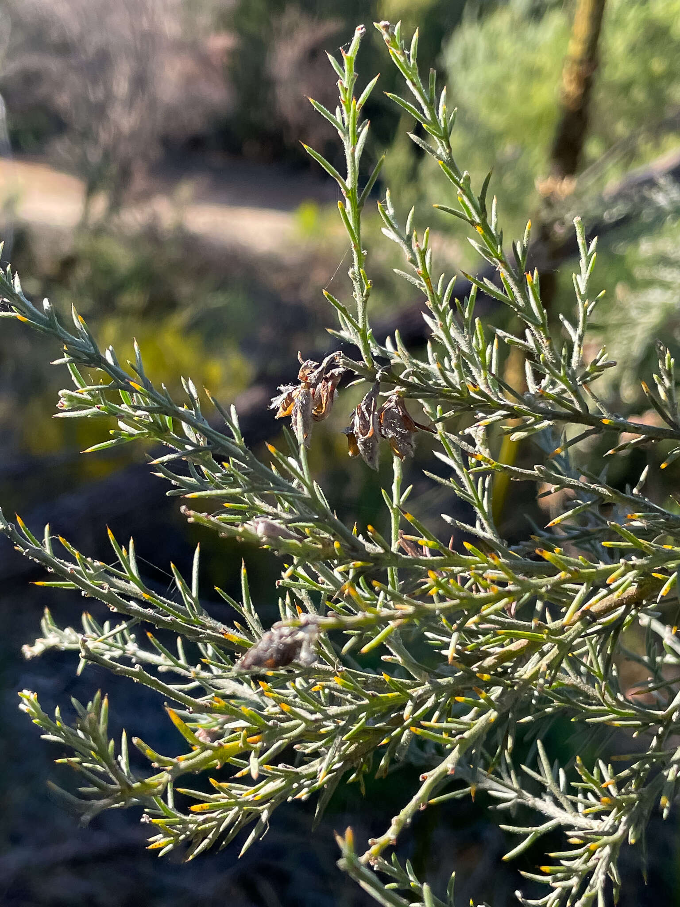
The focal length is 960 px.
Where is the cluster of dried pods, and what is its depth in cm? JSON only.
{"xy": [362, 418], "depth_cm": 14.9}
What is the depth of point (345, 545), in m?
0.153
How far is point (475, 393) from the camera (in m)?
0.155
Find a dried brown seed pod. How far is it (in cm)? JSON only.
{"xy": [309, 394], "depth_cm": 14.9}
